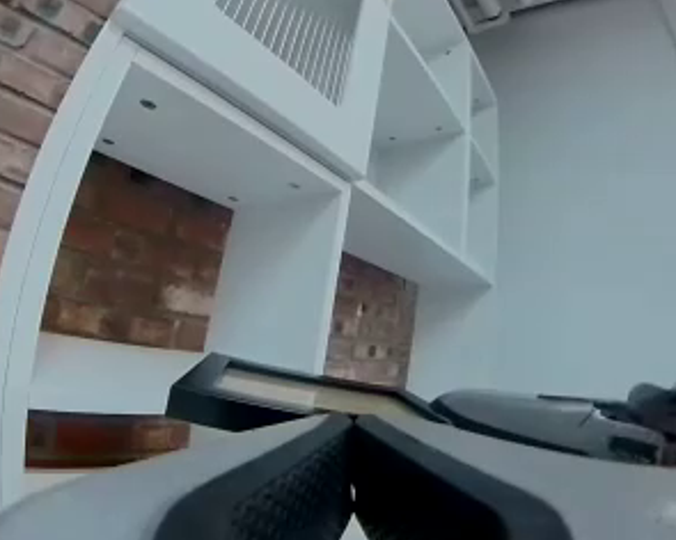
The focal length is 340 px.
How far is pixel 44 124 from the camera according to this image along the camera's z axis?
1.214ft

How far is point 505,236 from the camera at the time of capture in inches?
44.49

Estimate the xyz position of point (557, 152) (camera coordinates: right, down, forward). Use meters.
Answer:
(0.813, -0.431, 1.101)

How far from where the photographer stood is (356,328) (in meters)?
0.917

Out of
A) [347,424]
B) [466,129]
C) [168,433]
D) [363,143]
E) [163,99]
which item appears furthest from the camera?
[466,129]

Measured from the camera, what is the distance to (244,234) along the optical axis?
0.497m

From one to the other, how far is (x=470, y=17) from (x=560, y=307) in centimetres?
132.9

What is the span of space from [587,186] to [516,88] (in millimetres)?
546

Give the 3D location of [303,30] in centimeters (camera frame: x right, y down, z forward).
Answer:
(-3.8, -25.3, 31.9)

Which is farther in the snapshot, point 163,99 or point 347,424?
point 163,99

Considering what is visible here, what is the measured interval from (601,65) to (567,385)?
1.252m

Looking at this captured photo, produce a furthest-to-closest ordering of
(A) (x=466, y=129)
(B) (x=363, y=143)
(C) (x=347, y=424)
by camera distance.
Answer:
(A) (x=466, y=129) → (B) (x=363, y=143) → (C) (x=347, y=424)

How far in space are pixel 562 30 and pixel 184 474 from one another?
1875mm

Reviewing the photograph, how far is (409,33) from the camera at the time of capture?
793 millimetres

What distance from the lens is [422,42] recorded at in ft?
2.683

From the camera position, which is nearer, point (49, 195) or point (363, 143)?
point (49, 195)

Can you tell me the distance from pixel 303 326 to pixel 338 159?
0.617 feet

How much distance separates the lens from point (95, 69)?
18.6 centimetres

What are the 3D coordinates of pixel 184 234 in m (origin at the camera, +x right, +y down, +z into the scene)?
(-0.256, -0.057, 0.549)

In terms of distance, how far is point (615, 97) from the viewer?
3.295 ft

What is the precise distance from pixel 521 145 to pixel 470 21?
0.685 metres

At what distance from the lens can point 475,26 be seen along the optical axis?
1317mm

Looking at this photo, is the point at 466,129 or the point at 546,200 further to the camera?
the point at 546,200
